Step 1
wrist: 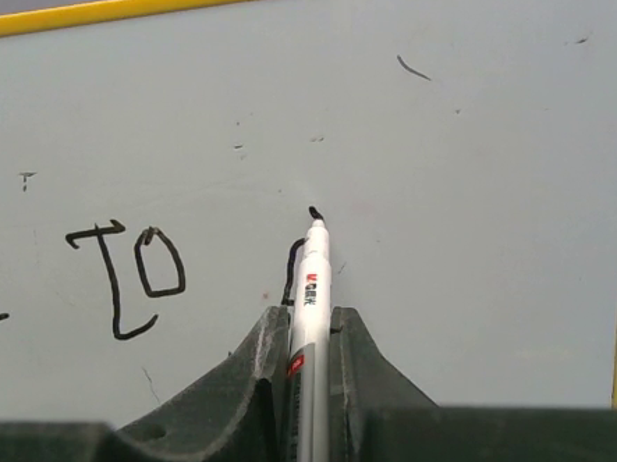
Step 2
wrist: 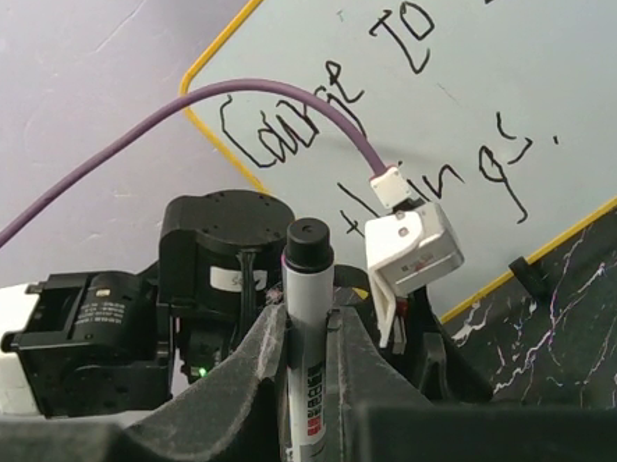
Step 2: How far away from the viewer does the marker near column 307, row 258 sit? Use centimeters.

Along the camera's viewing axis, the marker near column 307, row 258 is 12.2 cm out.

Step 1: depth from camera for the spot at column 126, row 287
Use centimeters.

The spot at column 126, row 287 appears at a camera distance of 22.0 cm.

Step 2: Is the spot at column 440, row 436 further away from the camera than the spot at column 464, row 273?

no

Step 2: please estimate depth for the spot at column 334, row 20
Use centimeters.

Relative to the camera, the spot at column 334, row 20 sits at a depth of 41.7 cm.

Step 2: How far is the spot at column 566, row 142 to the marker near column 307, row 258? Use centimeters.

The distance from the spot at column 566, row 142 to the marker near column 307, row 258 is 34.6 cm.

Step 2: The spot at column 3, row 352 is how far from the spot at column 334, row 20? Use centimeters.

distance from the spot at column 334, row 20 to the spot at column 3, row 352 is roughly 29.0 cm

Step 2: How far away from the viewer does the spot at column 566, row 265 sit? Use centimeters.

The camera is separated from the spot at column 566, row 265 by 44.6 cm.

